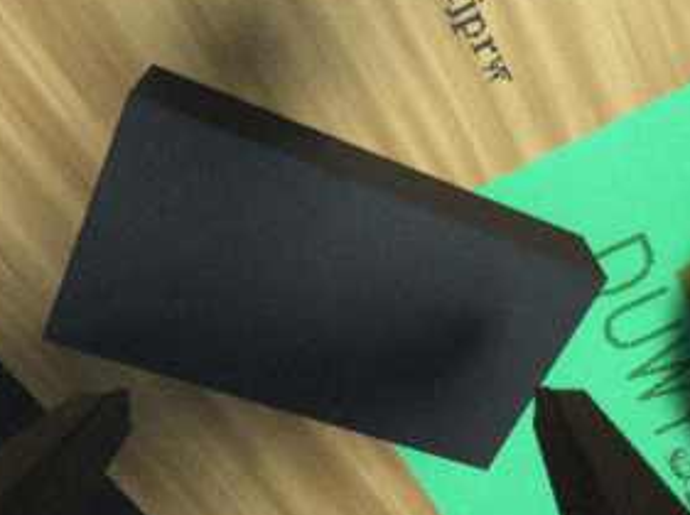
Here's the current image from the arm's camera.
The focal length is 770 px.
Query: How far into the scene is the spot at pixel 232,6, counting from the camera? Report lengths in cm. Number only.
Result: 15.0
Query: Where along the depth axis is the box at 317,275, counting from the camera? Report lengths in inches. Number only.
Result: 6.2
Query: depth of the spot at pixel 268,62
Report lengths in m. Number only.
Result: 0.156
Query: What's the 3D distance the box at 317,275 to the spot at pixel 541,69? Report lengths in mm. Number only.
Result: 63
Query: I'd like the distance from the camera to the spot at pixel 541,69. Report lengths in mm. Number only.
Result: 156
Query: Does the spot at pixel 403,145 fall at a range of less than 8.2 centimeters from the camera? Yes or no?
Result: No
